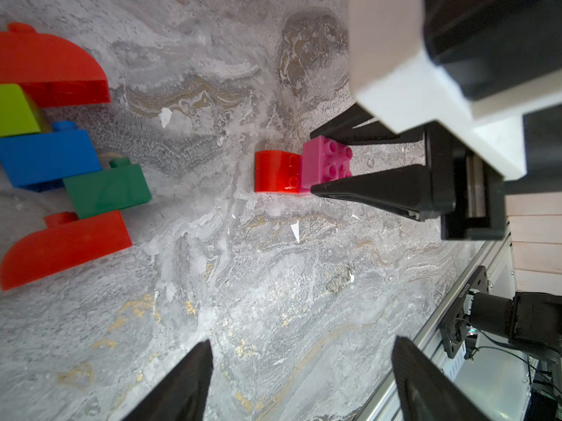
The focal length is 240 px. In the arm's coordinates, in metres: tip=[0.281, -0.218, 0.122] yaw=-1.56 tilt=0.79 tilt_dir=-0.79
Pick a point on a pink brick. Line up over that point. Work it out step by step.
Pink brick: at (327, 163)
Where the gripper would land: (221, 291)
Offset right in the image ≈ 0.053 m
Offset up in the image ≈ 0.086 m
Image right, in the arm's axes = (cos(yaw), sin(yaw)) = (cos(-1.56), sin(-1.56)) = (0.011, -1.000)
Image up, in the arm's axes = (-sin(yaw), cos(yaw)) = (1.000, 0.011)
Move = offset right × image right + offset up × image up = 0.053 × (0.011, -1.000) + 0.086 × (1.000, 0.011) = (0.087, -0.052) m
Target = tip + move = (0.281, -0.218) + (0.087, -0.052) = (0.368, -0.270) m
Distance to move = √(0.087² + (-0.052)²) = 0.101 m
Lined up before the move (within 0.02 m)? 0.101 ≥ 0.02, so no
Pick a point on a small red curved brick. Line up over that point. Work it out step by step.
Small red curved brick: at (276, 176)
Where the gripper would land: (221, 291)
Offset right in the image ≈ 0.034 m
Offset up in the image ≈ 0.082 m
Image right, in the arm's axes = (cos(yaw), sin(yaw)) = (cos(-1.56), sin(-1.56)) = (0.011, -1.000)
Image up, in the arm's axes = (-sin(yaw), cos(yaw)) = (1.000, 0.011)
Move = offset right × image right + offset up × image up = 0.034 × (0.011, -1.000) + 0.082 × (1.000, 0.011) = (0.082, -0.033) m
Target = tip + move = (0.281, -0.218) + (0.082, -0.033) = (0.363, -0.251) m
Distance to move = √(0.082² + (-0.033)²) = 0.088 m
Lined up before the move (within 0.02 m)? 0.088 ≥ 0.02, so no
